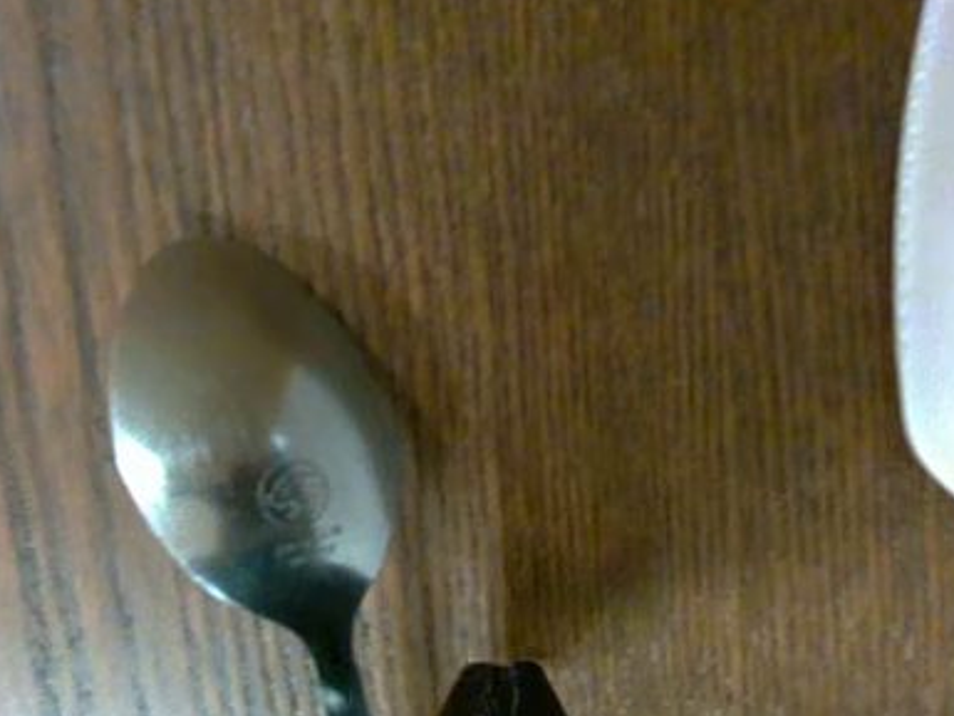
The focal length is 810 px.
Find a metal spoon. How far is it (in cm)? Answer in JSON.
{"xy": [256, 434], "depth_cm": 9.0}
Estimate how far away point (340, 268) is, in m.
0.091
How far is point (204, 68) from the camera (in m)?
0.085
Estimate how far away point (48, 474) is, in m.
0.093
